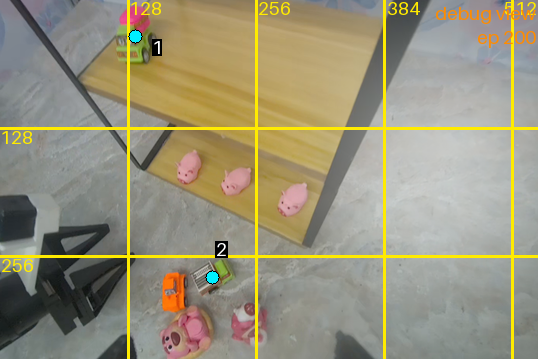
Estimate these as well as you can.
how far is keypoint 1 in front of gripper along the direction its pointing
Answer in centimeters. About 24.8 cm, forward only.
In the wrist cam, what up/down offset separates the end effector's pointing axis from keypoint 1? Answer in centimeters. 10.9 cm up in the wrist view.
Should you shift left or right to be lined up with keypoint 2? Left, judging by the image.
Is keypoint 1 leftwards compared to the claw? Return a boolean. True
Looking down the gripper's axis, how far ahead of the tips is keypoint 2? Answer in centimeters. 18.6 cm.
